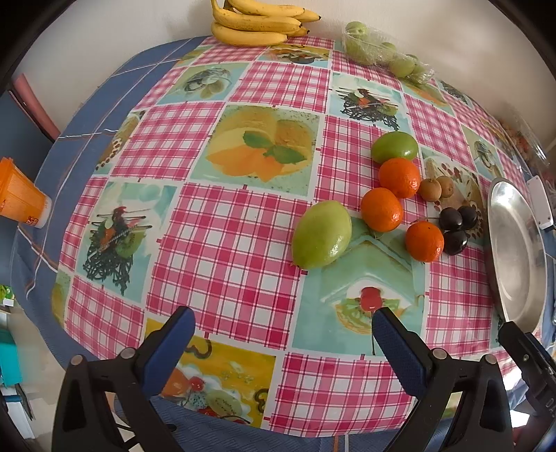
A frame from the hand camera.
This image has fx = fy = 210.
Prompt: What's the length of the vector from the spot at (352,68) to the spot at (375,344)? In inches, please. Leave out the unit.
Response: 15.6

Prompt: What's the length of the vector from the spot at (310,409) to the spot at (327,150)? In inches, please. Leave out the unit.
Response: 9.3

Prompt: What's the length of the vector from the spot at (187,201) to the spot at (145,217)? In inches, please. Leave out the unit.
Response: 1.9

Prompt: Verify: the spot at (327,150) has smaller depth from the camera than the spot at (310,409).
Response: no

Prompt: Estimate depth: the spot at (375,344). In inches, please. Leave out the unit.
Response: 5.8

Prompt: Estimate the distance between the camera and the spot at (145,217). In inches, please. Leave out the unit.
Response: 6.9

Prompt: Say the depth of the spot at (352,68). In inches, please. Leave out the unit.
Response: 10.0

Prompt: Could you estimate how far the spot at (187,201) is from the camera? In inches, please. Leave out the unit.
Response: 7.1

